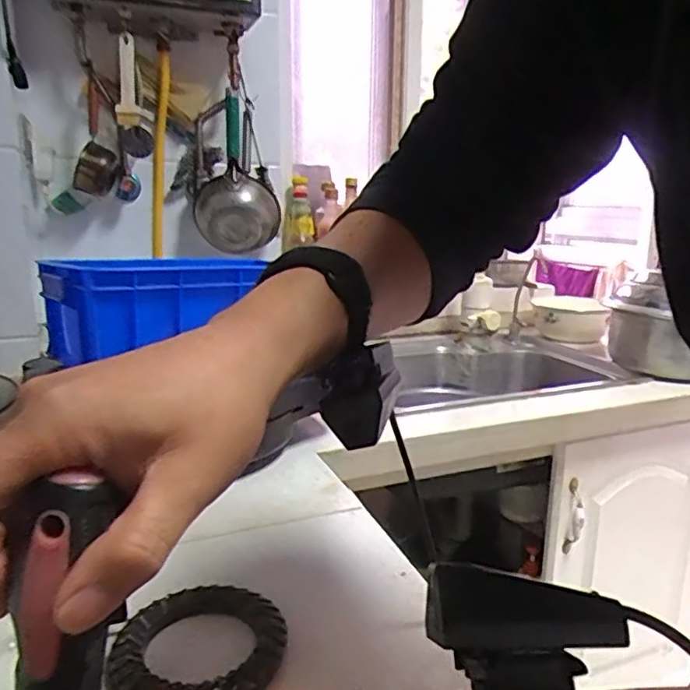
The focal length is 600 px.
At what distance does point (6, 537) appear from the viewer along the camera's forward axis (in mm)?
197

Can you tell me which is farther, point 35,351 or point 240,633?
point 35,351

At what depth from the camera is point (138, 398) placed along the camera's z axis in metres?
0.208

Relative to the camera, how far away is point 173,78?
3.468 ft

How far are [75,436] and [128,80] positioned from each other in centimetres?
98.9

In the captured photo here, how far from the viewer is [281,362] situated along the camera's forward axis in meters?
0.259

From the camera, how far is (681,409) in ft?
3.353

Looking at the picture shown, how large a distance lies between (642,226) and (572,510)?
4.575 feet

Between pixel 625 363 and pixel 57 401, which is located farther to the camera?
pixel 625 363

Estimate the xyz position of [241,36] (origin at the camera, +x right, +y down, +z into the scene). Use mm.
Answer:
(-185, -554, 1074)

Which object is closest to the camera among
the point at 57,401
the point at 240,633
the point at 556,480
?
the point at 57,401

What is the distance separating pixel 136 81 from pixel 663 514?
4.090ft

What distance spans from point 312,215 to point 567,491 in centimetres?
78.4

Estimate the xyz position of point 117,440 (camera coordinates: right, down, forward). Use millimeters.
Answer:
(-76, 32, 200)

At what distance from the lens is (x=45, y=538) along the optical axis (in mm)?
190

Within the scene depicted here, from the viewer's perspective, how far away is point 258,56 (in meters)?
1.121

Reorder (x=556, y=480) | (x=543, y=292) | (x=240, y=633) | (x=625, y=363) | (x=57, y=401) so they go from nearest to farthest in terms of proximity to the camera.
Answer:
(x=57, y=401) → (x=240, y=633) → (x=556, y=480) → (x=625, y=363) → (x=543, y=292)

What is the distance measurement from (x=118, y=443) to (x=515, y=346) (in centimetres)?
131.5

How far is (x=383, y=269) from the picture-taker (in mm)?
340

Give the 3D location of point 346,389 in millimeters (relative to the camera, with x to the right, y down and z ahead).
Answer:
(1, 24, 315)

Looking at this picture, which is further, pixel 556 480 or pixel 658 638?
pixel 658 638

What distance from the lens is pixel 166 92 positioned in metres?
1.062

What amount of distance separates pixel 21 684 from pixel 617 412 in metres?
0.961
